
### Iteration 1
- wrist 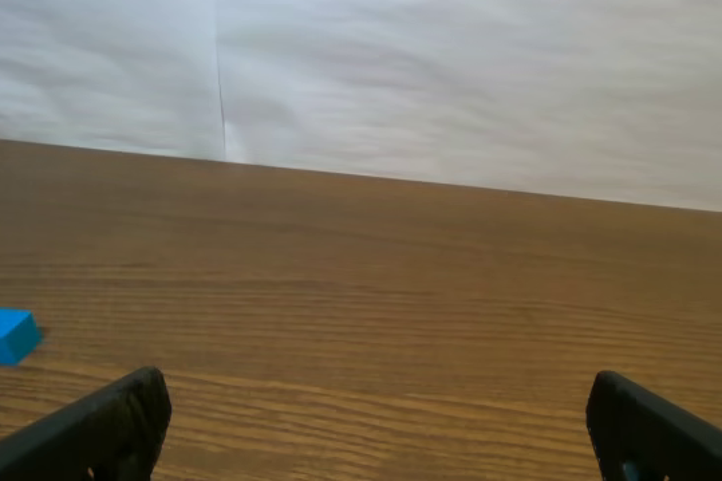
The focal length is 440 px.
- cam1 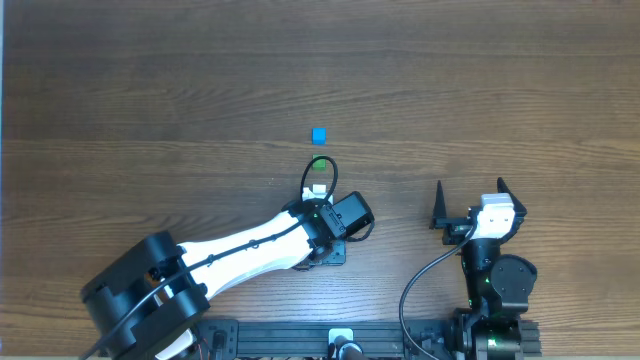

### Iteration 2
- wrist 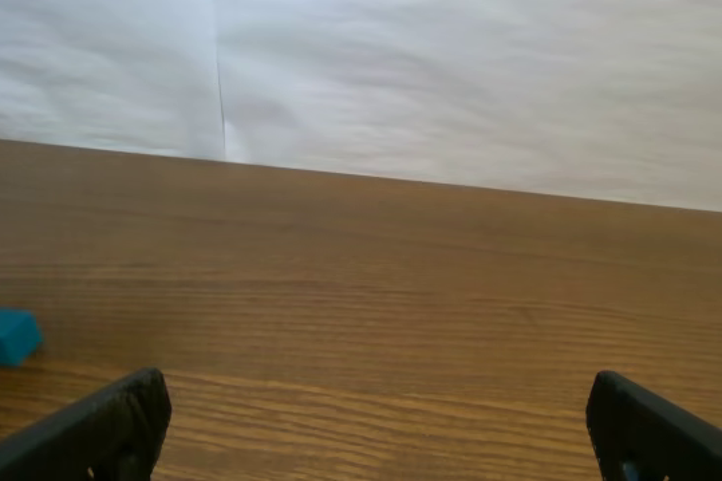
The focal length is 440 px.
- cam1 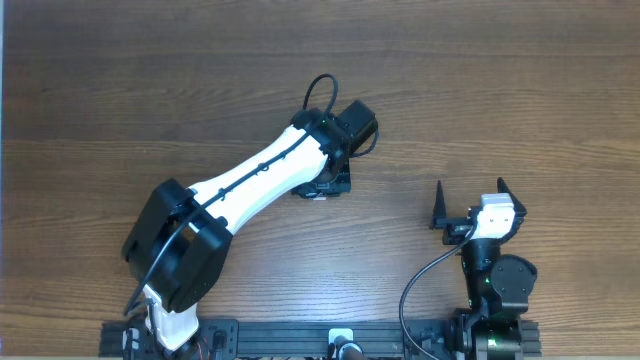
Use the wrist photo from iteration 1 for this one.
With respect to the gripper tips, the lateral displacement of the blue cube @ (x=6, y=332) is 25 centimetres to the left.
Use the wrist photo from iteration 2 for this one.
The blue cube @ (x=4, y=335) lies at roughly 29 centimetres from the camera.
